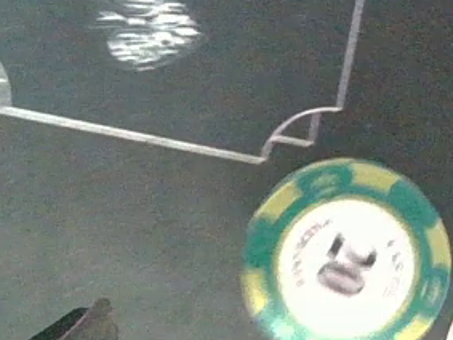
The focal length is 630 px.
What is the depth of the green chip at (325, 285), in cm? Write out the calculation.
True size ≈ 4.0 cm
Opposite edges: (272, 339), (420, 191)
Apparent size = √((420 − 272)² + (339 − 191)²) = 209 px
Depth = focal length × true size ÷ apparent size = 630 × 4.0 ÷ 209 = 12.1 cm
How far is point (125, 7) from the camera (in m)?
0.133
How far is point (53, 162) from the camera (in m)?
0.136
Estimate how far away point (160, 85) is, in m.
0.135
